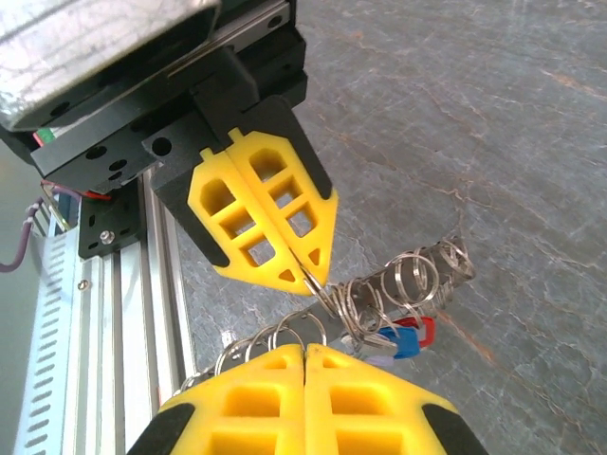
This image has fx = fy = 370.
Q: What's the straight-line gap from fingertip to the red key at (429,326)?
A: It's 10.2 centimetres.
